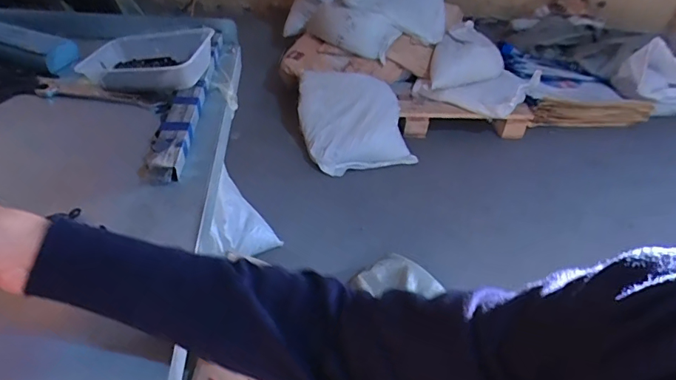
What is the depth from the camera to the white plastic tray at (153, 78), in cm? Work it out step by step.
Edge pixels: (73, 70), (211, 55)
Physical size across the line of sight ≈ 18.3 cm
Apparent size = sqrt((211 - 73)^2 + (70 - 55)^2) = 139 px
Focal length ≈ 480 px
Distance from the camera = focal length * physical size / apparent size = 480 * 18.3 / 139 = 63.2 cm
